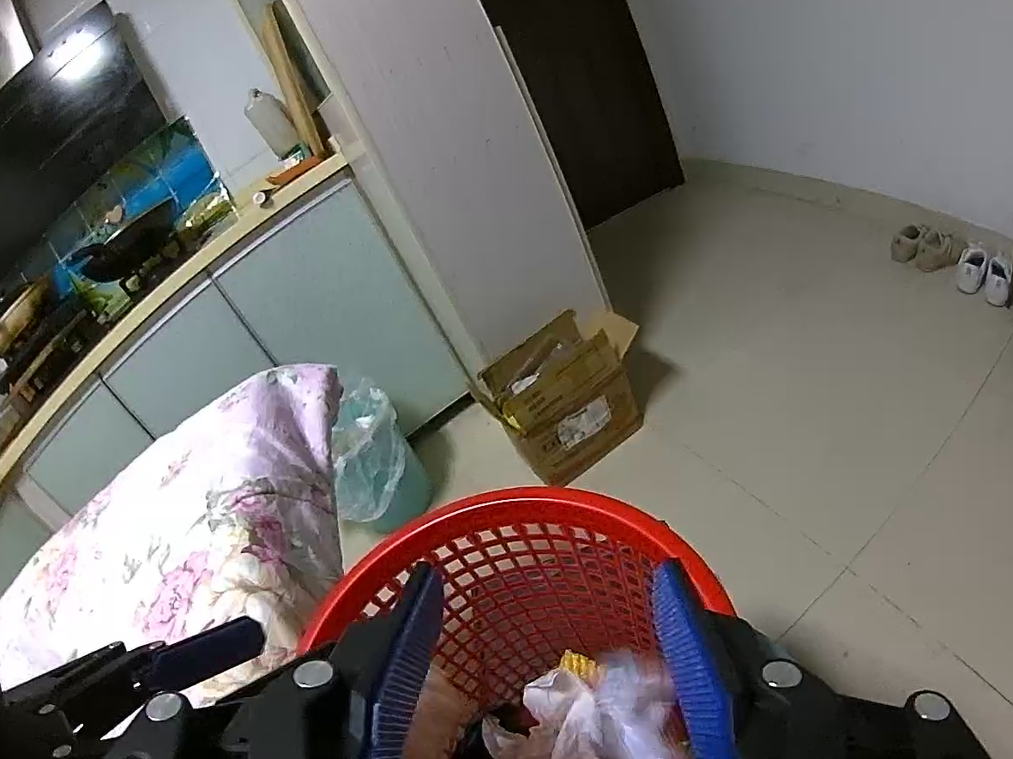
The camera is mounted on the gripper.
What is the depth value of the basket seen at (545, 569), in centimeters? 26.9 cm
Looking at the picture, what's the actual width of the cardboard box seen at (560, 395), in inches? 11.9 in
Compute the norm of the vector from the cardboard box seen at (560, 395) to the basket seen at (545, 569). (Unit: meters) 0.782 m
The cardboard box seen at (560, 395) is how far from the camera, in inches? 40.7 in
